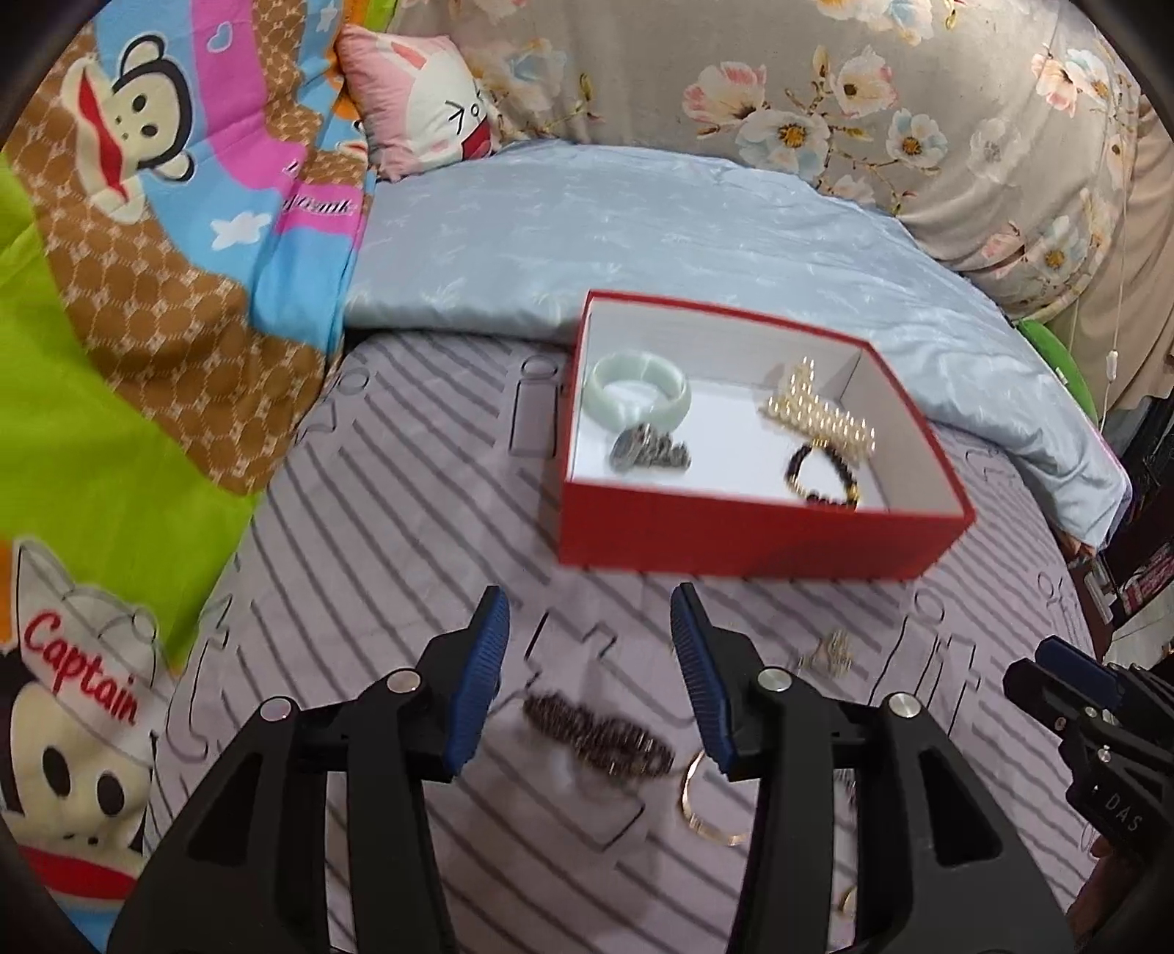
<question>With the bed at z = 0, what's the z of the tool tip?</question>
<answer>0.075 m</answer>
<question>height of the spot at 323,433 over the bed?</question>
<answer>0.000 m</answer>
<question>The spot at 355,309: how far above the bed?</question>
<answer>0.027 m</answer>
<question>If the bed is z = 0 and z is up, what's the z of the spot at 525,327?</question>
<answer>0.018 m</answer>
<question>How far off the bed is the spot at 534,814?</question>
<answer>0.000 m</answer>
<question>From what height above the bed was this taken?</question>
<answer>0.195 m</answer>
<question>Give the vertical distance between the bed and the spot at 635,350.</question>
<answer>0.016 m</answer>
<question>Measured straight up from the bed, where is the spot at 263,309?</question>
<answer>0.044 m</answer>
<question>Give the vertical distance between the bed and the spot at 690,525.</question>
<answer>0.044 m</answer>
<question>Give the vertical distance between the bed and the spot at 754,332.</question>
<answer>0.046 m</answer>
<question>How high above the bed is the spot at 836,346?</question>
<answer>0.051 m</answer>
